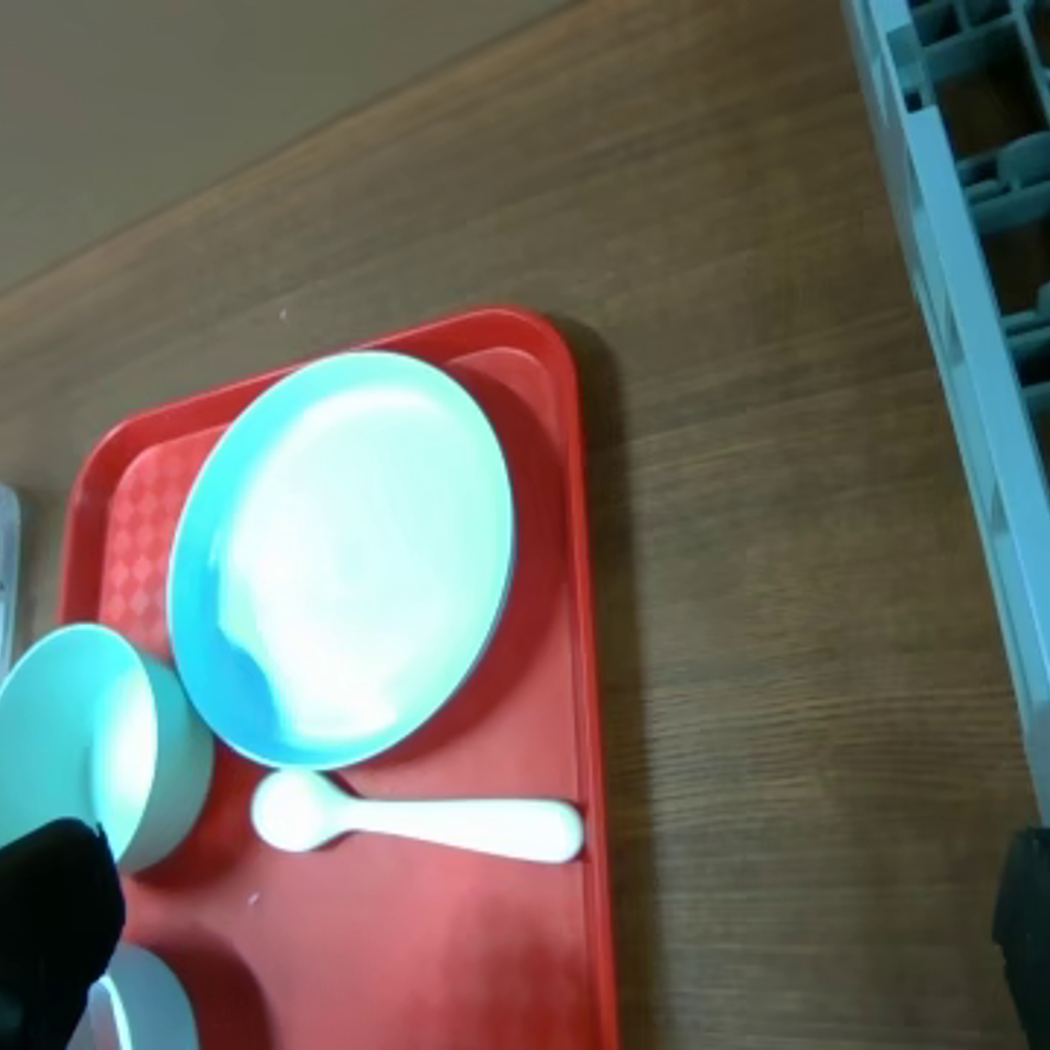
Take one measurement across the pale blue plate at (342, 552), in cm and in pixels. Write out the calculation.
Real span: about 18.3 cm
Opposite edges: (339, 357), (339, 765)
Span in pixels = 765 - 357 = 408 px
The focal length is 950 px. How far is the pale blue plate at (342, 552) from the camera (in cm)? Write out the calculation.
Distance from the camera = focal length * real span / span in pixels = 950 * 18.3 / 408 = 42.6 cm
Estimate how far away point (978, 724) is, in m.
0.300
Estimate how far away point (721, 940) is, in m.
0.318
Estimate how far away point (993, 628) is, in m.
0.305
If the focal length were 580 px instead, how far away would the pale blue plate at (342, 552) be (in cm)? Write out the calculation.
Distance from the camera = focal length * real span / span in pixels = 580 * 18.3 / 408 = 26.0 cm
